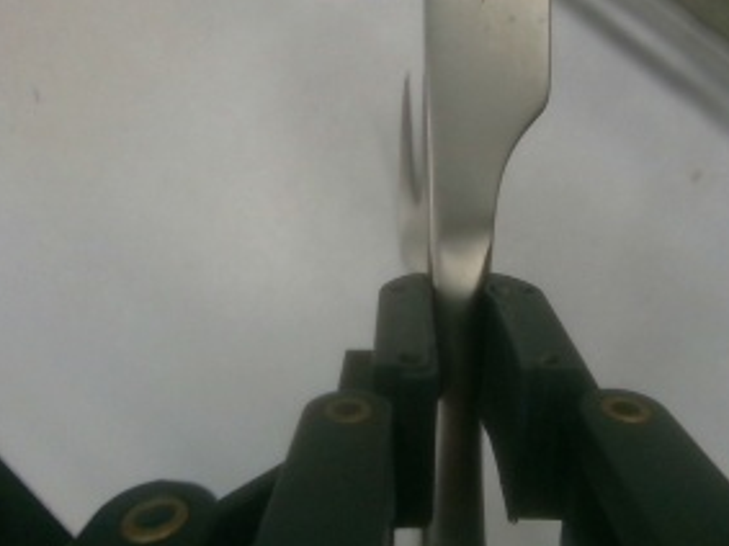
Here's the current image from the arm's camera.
how far away is point <47, 68> from the camera in this shot
I need it in cm. Don't use digits.
Twenty-one centimetres.
How much distance lies between point <94, 119> and point <47, 68>, point to point? I need it in cm. Don't use digits.
Three centimetres.
Which is closer to where the photo was taken from, point <94, 119> or point <560, 168>?
Point <560, 168>.
How far back from the lens is point <153, 101>? I need it in cm. Don't use digits.
Twenty centimetres.
Along the viewing direction, how far away is point <3, 78>? I need it in cm. Don't use digits.
Twenty-one centimetres.
Find the distance between point <160, 333> and the camera. I need it in cm. Don't use digits.
Nineteen centimetres.
In this picture, how far from the camera is point <405, 78>? I need it in cm. Don't use digits.
Nineteen centimetres.
